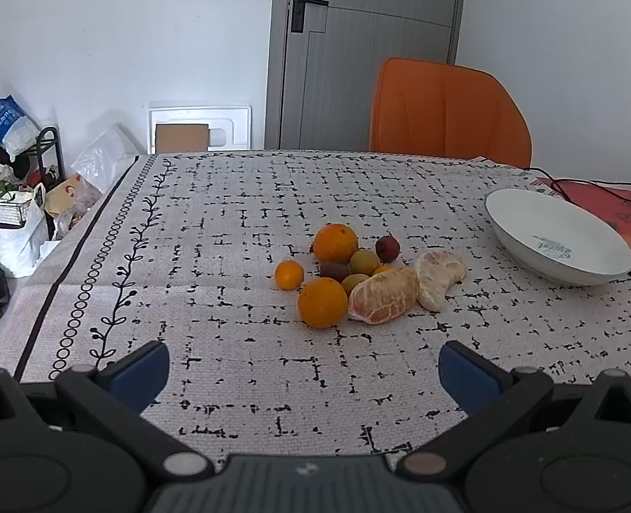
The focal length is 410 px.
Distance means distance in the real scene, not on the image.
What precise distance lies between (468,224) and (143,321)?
387 millimetres

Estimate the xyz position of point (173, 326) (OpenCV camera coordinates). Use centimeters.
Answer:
(-10.7, 5.3, 29.3)

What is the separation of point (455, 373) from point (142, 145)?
1.893 meters

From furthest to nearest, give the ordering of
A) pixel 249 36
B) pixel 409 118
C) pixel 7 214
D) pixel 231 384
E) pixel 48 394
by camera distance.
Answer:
pixel 249 36 → pixel 7 214 → pixel 409 118 → pixel 231 384 → pixel 48 394

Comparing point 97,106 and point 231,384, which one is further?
point 97,106

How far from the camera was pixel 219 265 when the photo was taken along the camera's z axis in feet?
1.192

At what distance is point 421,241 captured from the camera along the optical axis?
0.438 m

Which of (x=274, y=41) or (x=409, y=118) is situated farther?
(x=274, y=41)

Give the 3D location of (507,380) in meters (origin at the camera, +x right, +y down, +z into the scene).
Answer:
(0.049, 0.032, 0.094)

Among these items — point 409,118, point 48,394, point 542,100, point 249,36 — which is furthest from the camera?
point 249,36

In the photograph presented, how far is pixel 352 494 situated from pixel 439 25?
6.717ft

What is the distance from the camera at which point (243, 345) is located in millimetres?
288

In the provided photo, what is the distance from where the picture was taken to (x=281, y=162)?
0.605 meters

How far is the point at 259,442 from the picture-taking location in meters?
0.221

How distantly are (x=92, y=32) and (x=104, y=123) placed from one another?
1.445ft

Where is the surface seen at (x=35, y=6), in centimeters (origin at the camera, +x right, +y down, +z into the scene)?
(-125.3, -111.7, 125.4)

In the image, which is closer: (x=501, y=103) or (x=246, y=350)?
(x=246, y=350)

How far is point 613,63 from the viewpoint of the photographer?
0.864 meters

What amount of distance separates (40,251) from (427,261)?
5.484 feet

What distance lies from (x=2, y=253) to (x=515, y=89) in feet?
7.228

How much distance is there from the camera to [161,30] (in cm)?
147.9

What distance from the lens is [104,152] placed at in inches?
59.40

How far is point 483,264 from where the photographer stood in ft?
1.345
